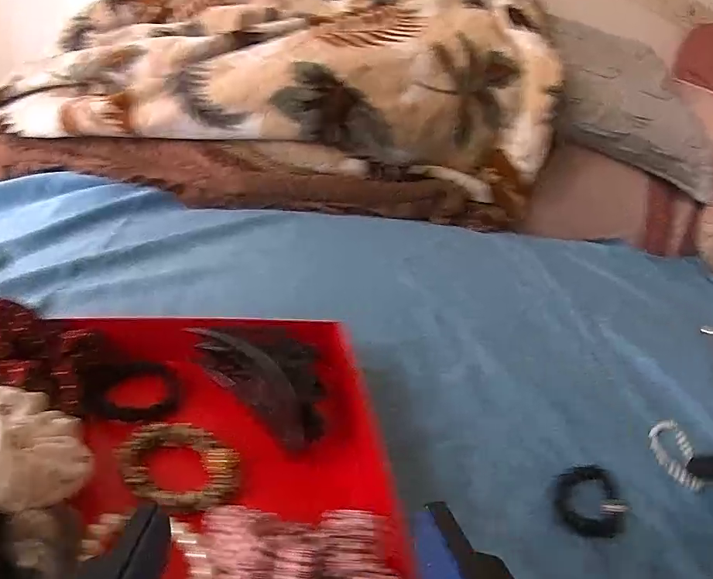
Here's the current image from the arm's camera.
The estimated depth of the patterned blanket at <282, 76> from the camera is 52.7 centimetres.
Between the point at <322, 206> and the red tray at <360, 394>, the distance is 39.0 centimetres.
Between the point at <424, 347> and the red tray at <360, 394>, the one that lies farther from the camera is the point at <424, 347>.
A string stretched from the point at <59, 272> to the point at <379, 495> would measure 34.8 centimetres.
In camera coordinates, the point at <188, 467> has a depth of 22.0 centimetres.
Checking the point at <379, 495> against the point at <609, 405>, the one with less depth is the point at <379, 495>.
